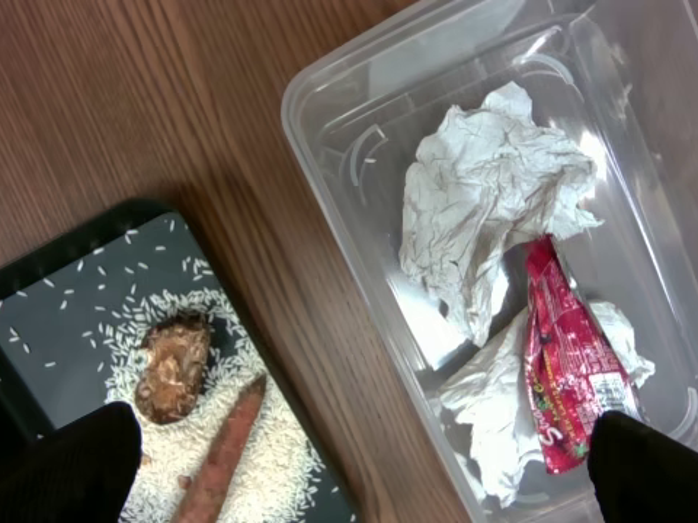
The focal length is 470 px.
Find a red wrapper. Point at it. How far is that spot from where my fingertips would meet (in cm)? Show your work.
Where the fingertips would meet: pixel (361, 429), depth ≈ 9.5 cm
Red wrapper: pixel (579, 385), depth ≈ 27.2 cm
Ahead = object depth - fingertip depth = 27.2 - 9.5 = 17.7 cm
Right of the fingertips ≈ 12.4 cm
Down from the fingertips ≈ 3.8 cm
Distance = sqrt(ahead^2 + right^2 + down^2) = sqrt(17.7^2 + 12.4^2 + 3.8^2) = 21.9 cm
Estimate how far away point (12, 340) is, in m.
0.298
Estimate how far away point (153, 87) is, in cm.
28.5
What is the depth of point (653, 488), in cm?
7.6
